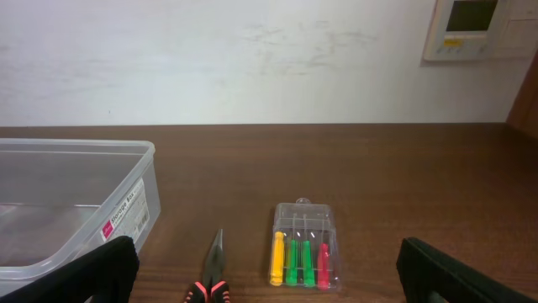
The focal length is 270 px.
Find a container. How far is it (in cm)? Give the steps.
Pixel: (305, 257)
Opposite edges: (272, 240), (337, 246)
Size in pixels = sqrt((337 - 272)**2 + (246 - 240)**2) = 65 px
Physical size ~ 7.5 cm
Depth = focal length * physical size / size in pixels = 270 * 7.5 / 65 = 31.2 cm
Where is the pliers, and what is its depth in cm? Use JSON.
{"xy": [210, 290], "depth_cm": 26.6}
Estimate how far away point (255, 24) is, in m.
0.529
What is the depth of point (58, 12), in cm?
52.4
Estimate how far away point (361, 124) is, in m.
0.626
